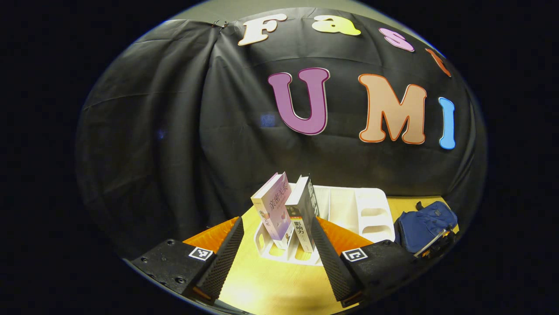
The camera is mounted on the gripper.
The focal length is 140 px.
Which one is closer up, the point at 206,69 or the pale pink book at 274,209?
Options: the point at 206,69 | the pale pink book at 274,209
the pale pink book at 274,209

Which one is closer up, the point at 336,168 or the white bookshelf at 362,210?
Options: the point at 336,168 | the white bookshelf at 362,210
the white bookshelf at 362,210

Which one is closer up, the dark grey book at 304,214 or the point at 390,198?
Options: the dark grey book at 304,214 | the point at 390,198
the dark grey book at 304,214

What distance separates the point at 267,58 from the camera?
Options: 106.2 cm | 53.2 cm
53.2 cm

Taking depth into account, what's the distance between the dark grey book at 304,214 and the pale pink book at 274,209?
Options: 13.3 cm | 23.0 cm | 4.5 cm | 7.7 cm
7.7 cm

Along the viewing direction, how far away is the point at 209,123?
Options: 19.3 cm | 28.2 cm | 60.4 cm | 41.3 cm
60.4 cm

